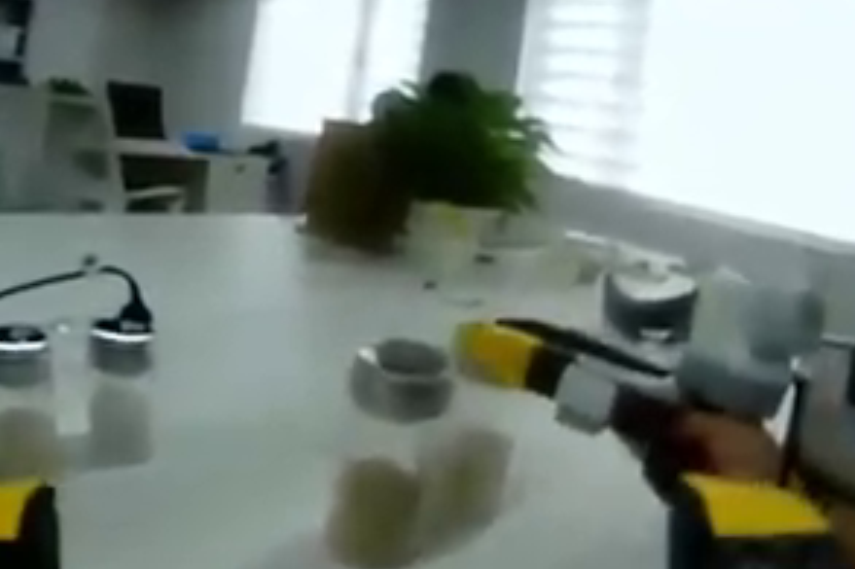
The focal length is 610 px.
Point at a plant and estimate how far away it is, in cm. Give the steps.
Pixel: (456, 141)
Edge pixels: (378, 130), (546, 149)
Span in pixels = √((546 − 378)² + (149 − 130)²) = 169 px
True span ≈ 31.9 cm
Distance = focal length × true span / span in pixels = 610 × 31.9 / 169 = 115.1 cm
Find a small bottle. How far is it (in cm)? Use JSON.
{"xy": [16, 348], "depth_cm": 30.1}
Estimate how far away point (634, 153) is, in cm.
244.5
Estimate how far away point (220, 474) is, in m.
0.376
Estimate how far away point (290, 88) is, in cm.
412.0
